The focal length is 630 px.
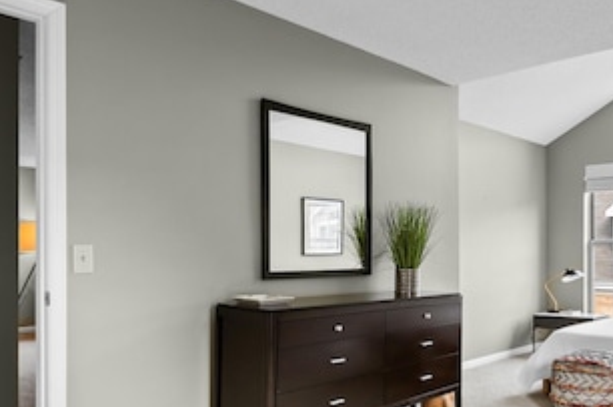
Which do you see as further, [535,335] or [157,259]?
[535,335]

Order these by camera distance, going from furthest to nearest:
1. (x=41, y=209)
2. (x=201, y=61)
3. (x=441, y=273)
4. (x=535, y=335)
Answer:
1. (x=535, y=335)
2. (x=441, y=273)
3. (x=201, y=61)
4. (x=41, y=209)

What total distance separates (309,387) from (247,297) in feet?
1.77

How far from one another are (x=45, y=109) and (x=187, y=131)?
61 cm

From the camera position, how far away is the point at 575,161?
21.7 ft

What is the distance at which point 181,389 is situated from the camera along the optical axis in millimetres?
3097

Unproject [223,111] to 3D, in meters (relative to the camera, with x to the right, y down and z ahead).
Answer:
(-0.38, -0.45, 3.30)

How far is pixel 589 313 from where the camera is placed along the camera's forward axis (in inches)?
245

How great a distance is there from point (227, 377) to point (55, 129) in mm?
1326

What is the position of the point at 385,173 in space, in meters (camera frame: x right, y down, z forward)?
(0.53, -0.19, 4.05)

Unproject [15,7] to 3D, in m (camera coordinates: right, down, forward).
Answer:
(-1.08, -0.74, 2.74)

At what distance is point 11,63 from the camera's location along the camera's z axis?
363cm

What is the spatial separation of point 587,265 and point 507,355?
1.45 metres

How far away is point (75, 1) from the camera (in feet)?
9.49

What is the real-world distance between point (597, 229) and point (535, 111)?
164 cm

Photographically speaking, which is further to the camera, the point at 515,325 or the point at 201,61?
the point at 515,325

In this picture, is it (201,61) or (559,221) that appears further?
(559,221)

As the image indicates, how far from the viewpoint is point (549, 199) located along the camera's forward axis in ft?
22.5

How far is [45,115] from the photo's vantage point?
2770 millimetres

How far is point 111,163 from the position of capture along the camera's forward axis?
9.60 feet

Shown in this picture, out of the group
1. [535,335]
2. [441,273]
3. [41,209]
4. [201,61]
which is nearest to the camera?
[41,209]

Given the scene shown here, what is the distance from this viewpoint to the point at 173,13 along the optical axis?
3171 millimetres

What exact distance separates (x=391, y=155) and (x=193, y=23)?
149 cm
